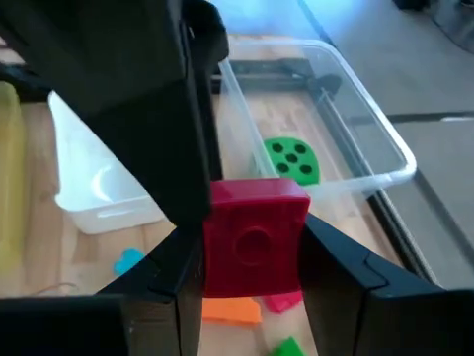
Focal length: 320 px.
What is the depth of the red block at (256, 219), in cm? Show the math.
Real size: about 3.6 cm
Edges: (256, 179), (256, 295)
Apparent size = 295 - 179 = 116 px
Depth = focal length * real size / apparent size = 320 * 3.6 / 116 = 9.9 cm
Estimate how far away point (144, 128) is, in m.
0.08
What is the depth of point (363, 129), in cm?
45.6
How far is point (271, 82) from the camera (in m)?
0.60
